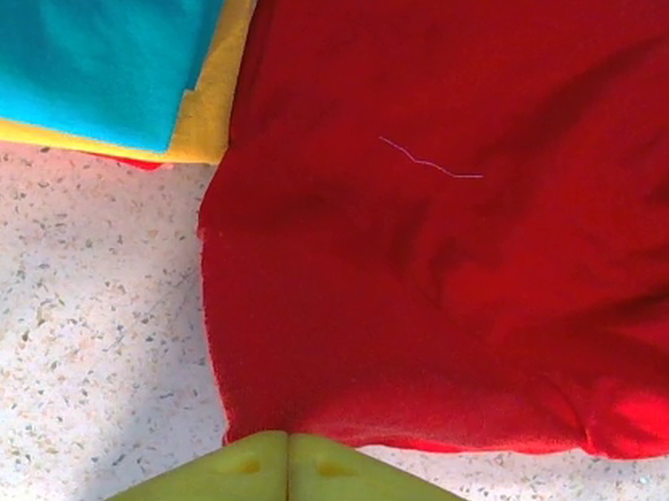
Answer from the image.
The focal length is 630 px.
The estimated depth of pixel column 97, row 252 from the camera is 0.270 m.
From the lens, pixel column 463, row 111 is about 0.292 m away.
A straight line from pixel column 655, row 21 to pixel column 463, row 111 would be 0.106 m long.
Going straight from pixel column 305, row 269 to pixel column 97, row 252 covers 0.093 m.
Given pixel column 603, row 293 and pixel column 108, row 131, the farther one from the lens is pixel column 603, row 293.
